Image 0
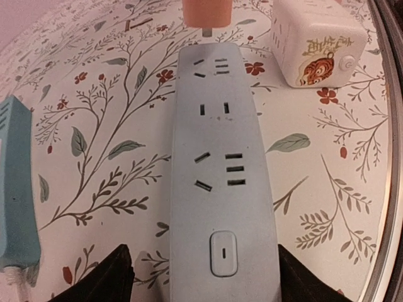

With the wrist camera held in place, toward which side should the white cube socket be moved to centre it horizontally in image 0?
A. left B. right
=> A. left
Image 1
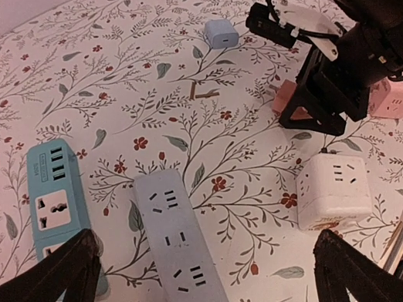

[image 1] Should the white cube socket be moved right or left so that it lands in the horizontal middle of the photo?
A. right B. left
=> B. left
